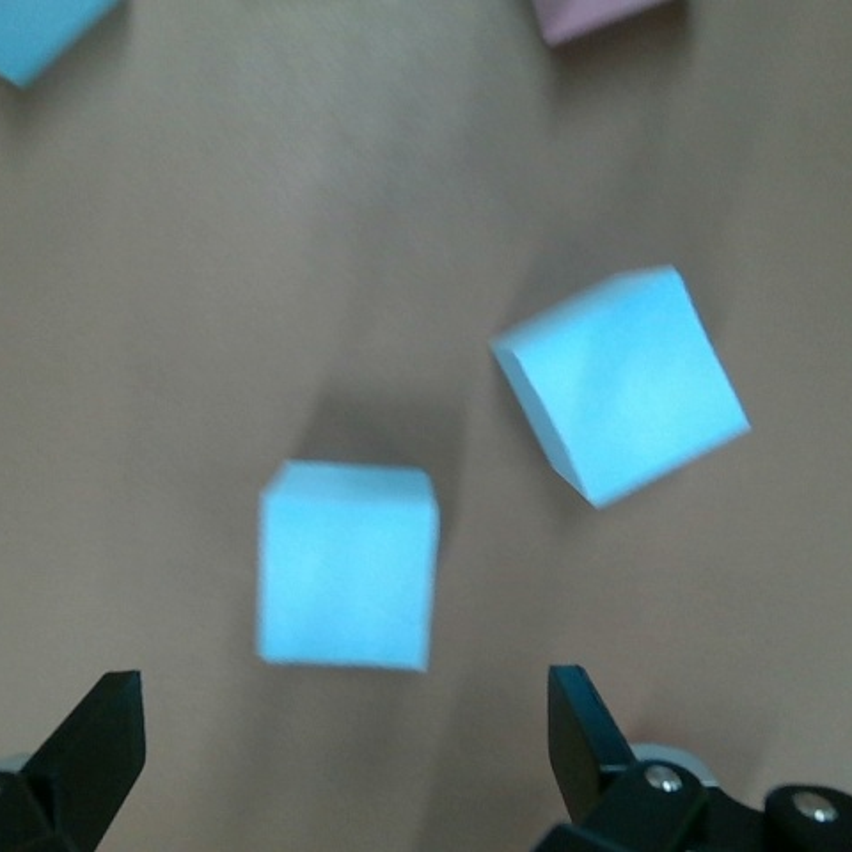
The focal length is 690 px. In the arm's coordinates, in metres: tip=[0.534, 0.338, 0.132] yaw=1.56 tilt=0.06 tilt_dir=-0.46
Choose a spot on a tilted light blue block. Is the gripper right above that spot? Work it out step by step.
Tilted light blue block: pixel (622, 384)
Where the gripper would land: (363, 563)
Error right in the image ≈ 0.087 m
Error up in the image ≈ 0.062 m
Image right, in the arm's axes = (cos(yaw), sin(yaw)) = (cos(1.56), sin(1.56)) = (0.011, 1.000)
Image up, in the arm's axes = (-sin(yaw), cos(yaw)) = (-1.000, 0.011)
Move = error right × image right + error up × image up = 0.087 × (0.011, 1.000) + 0.062 × (-1.000, 0.011) = (-0.061, 0.088) m
Target = tip + move = (0.534, 0.338) + (-0.061, 0.088) = (0.473, 0.426) m
Distance to move = √((-0.061)² + 0.088²) = 0.107 m
Lined up (within 0.02 m)? 0.107 ≥ 0.02, so no
